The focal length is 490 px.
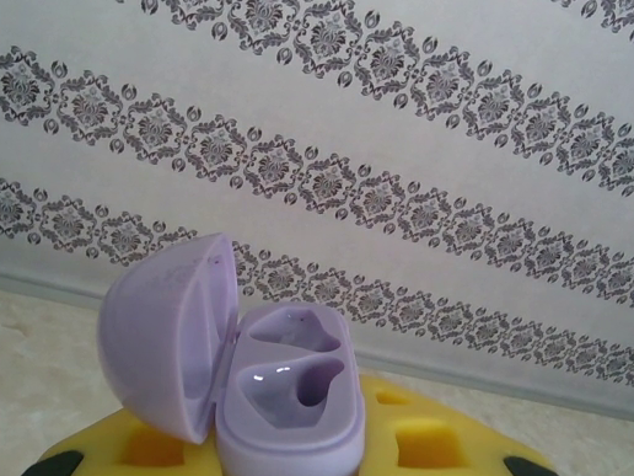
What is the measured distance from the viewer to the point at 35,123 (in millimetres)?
425

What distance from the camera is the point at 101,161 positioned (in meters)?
0.455

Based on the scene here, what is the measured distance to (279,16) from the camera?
40.5 centimetres

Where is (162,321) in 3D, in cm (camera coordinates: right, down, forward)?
(-2.0, 1.1, 6.3)

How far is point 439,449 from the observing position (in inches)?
2.87

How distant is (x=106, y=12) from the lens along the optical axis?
1.256ft

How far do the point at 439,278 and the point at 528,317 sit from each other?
158 millimetres

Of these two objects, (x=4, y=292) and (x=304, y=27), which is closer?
(x=304, y=27)

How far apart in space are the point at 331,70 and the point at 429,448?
408 millimetres

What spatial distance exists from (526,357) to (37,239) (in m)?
0.652

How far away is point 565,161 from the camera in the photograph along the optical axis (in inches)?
20.76

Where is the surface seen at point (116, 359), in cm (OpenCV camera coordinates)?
(-2.6, 1.6, 6.2)

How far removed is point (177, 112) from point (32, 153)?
14.6 centimetres

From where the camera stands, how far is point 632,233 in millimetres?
599

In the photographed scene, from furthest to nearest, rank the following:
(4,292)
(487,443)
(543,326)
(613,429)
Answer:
(613,429)
(543,326)
(4,292)
(487,443)

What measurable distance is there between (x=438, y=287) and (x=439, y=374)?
140mm

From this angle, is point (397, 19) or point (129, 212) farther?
point (129, 212)

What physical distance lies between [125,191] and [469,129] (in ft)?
1.154

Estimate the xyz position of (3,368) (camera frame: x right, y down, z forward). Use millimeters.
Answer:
(-280, 116, 414)

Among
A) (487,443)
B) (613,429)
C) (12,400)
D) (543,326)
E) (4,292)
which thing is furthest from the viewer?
(613,429)

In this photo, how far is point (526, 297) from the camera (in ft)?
2.091

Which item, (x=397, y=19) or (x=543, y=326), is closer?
(x=397, y=19)

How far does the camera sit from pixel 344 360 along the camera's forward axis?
0.078 m
